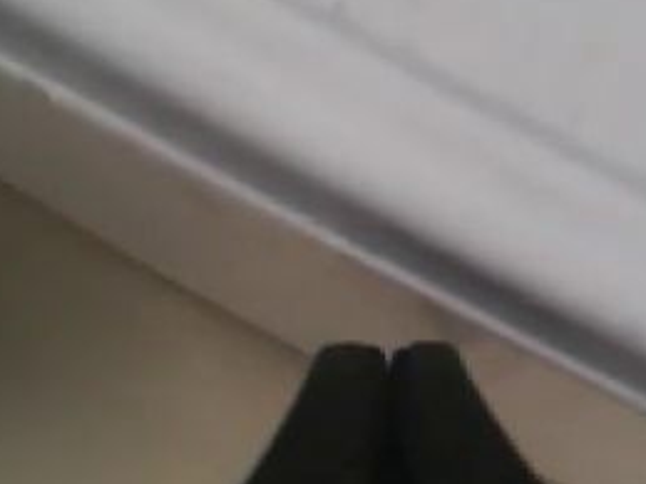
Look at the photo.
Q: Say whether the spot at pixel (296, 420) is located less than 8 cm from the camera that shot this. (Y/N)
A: N
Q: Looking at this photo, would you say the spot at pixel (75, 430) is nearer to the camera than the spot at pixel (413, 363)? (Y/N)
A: N
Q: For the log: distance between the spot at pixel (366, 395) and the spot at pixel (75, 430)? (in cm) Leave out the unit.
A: 6.0
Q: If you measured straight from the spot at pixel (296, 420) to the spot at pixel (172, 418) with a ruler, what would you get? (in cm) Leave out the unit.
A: 5.7
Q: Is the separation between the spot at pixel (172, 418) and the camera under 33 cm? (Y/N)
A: Y
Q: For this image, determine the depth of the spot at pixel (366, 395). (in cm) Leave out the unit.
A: 10.5
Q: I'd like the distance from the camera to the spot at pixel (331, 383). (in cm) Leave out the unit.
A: 10.8
